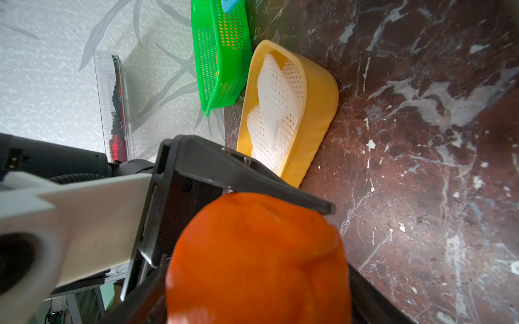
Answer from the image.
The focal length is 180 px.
If the gripper were to line up with the yellow tray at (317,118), would it shift left or right? Reply in plain English.
The answer is right.

Please say distance from gripper finger tip until the bare orange. Reply in plain English.
The fingertips are 0.041 m from the bare orange.

In the eye-in-hand camera, how far vertically is the yellow tray from the gripper's approach line? Reply in plain English.
Offset is 0.036 m up.

